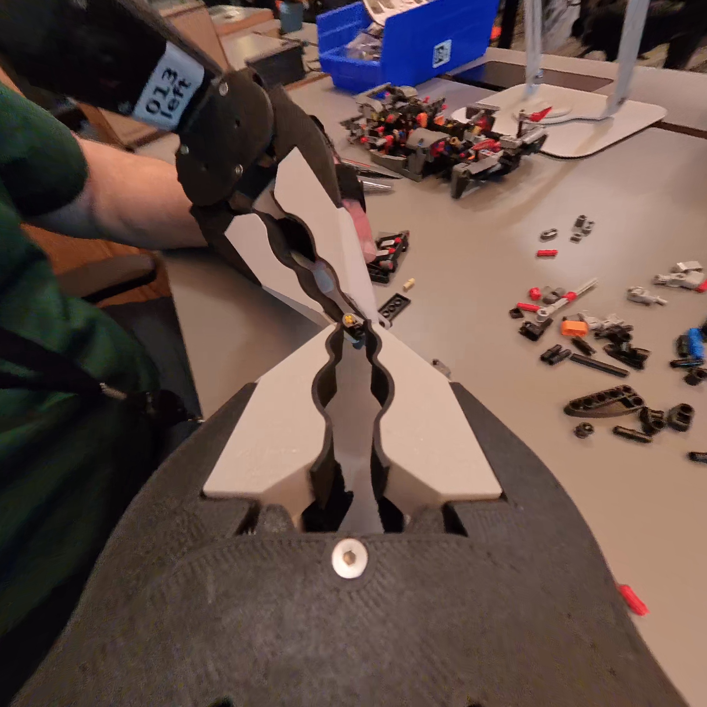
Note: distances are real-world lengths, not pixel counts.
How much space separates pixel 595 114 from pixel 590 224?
241 mm

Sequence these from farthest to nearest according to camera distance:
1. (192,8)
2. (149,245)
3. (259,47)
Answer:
(259,47), (192,8), (149,245)

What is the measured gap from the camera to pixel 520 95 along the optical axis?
1.504 ft

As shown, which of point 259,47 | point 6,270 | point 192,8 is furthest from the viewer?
point 259,47

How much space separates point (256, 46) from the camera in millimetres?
1093

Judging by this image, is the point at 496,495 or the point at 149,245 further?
the point at 149,245

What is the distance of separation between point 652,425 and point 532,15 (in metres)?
0.528

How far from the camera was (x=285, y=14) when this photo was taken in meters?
1.179

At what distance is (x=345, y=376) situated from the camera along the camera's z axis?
8.86 inches

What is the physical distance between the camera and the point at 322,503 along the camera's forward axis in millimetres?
157

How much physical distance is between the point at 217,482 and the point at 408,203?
35.9 centimetres

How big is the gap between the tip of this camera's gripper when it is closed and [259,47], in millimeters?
1461

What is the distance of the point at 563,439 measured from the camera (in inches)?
6.91

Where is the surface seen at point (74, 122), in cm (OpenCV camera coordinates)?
(-70.6, -58.6, 75.1)

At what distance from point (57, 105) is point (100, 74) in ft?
3.253

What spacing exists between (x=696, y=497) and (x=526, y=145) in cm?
34.6

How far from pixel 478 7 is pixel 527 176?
0.472 meters

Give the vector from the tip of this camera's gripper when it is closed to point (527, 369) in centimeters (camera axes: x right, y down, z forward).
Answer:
(12.0, 2.6, 5.2)

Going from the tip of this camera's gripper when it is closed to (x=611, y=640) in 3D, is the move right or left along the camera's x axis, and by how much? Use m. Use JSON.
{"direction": "right", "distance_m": 0.038}

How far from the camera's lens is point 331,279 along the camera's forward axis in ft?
0.698

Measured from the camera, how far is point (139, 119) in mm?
150

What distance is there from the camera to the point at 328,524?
0.554 feet

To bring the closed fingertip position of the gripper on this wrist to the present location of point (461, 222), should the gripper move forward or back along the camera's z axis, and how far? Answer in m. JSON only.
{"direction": "forward", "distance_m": 0.157}

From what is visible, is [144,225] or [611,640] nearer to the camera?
[611,640]

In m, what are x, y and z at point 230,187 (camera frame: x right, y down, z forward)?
(-0.070, -0.094, 0.168)

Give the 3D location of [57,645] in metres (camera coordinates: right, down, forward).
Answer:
(-0.043, 0.043, 0.043)

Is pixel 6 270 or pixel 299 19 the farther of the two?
pixel 299 19
